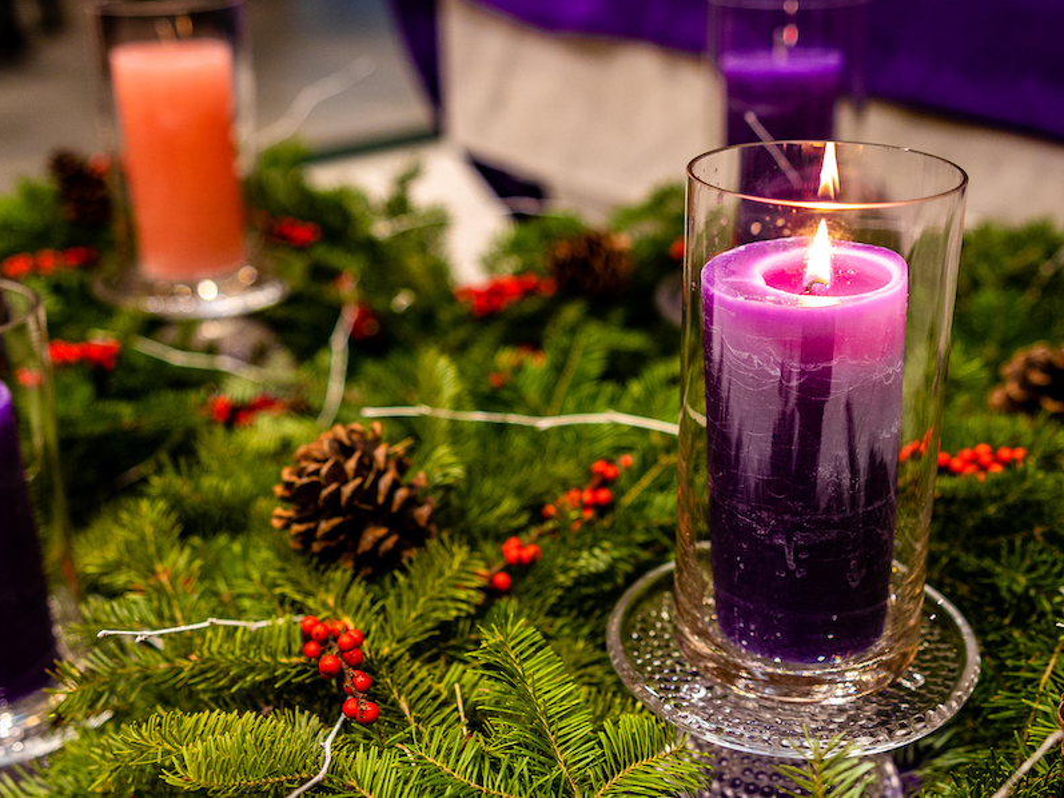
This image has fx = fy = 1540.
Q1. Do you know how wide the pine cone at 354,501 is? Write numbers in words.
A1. Six centimetres.

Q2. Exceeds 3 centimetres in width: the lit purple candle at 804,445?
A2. Yes.

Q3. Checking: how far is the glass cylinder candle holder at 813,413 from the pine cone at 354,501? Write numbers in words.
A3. Twenty-two centimetres.

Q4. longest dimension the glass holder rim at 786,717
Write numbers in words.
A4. Thirteen centimetres.

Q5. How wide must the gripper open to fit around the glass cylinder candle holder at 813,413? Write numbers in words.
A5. Nine centimetres.

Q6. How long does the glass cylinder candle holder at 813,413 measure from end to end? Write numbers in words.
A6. Twenty centimetres.

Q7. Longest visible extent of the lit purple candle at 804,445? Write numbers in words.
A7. Fifteen centimetres.

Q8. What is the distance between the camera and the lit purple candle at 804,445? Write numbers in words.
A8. Fifty-three centimetres.

